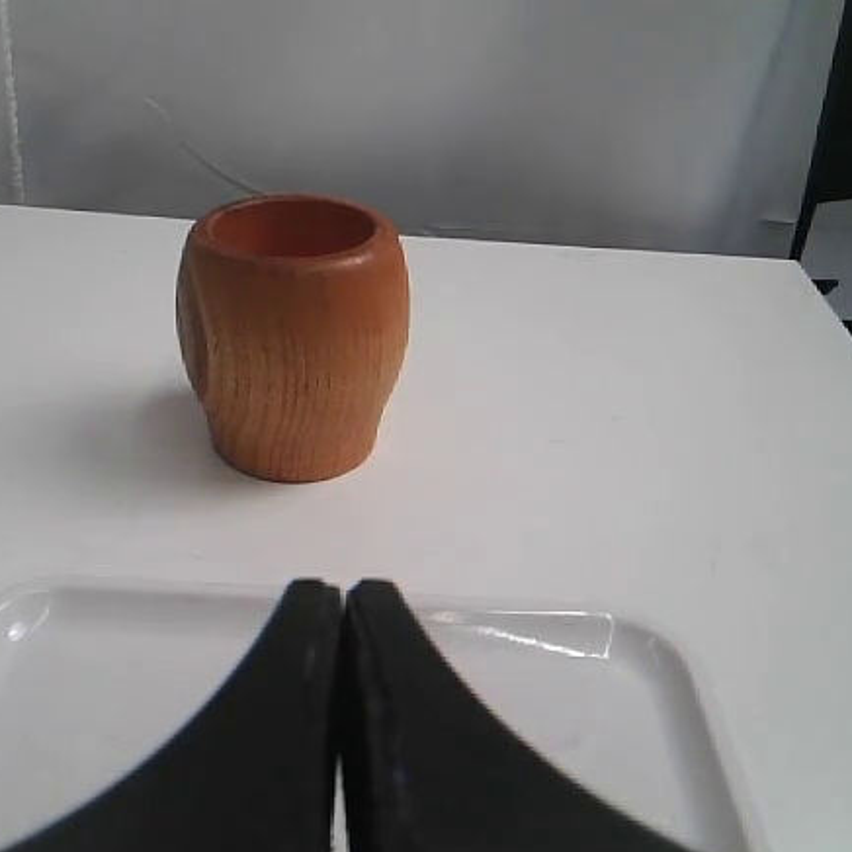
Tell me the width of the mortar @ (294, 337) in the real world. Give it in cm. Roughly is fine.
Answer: 10
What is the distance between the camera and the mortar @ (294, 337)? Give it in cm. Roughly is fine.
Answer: 39
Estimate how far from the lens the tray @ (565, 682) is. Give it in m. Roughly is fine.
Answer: 0.35
